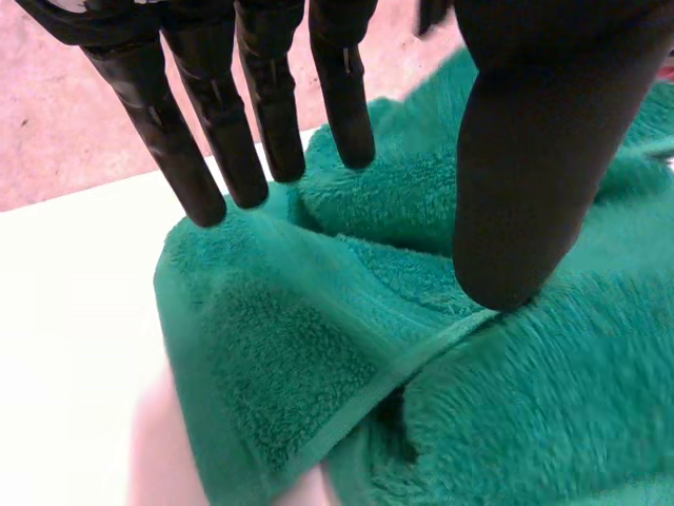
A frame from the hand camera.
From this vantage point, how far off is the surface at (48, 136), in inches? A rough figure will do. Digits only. 21
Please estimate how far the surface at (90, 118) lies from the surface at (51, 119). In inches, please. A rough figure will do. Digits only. 2
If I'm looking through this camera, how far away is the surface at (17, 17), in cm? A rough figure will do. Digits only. 48
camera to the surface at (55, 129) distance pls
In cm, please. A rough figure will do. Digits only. 54
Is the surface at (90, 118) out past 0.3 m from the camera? yes
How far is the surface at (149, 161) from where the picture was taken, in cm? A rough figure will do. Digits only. 61
